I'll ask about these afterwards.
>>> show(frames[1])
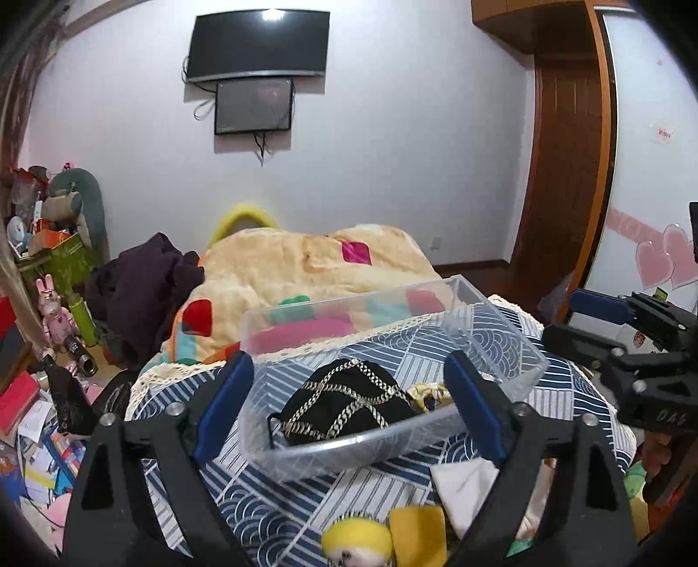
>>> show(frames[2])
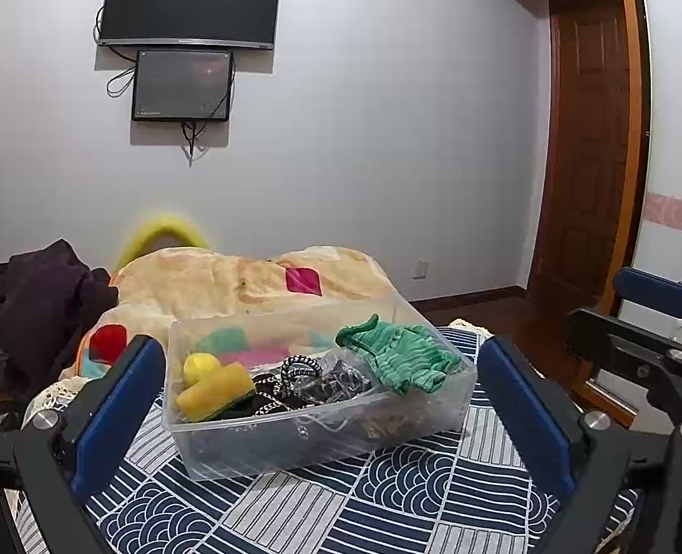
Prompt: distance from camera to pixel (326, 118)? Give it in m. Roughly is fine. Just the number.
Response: 1.60

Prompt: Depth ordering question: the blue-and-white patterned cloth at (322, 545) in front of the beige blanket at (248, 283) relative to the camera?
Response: yes

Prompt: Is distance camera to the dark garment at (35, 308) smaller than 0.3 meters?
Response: no

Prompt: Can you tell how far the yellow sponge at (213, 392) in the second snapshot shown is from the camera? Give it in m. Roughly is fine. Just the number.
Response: 0.30

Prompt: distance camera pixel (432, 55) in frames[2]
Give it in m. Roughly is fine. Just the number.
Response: 1.68

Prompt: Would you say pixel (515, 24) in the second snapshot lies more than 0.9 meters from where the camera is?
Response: yes

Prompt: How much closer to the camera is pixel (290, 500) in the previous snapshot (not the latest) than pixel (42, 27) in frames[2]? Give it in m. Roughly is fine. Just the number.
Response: 0.80

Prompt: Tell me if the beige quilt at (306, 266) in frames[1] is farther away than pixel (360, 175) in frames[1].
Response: no

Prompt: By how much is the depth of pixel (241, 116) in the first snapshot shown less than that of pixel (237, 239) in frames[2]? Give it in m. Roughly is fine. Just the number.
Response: 0.58

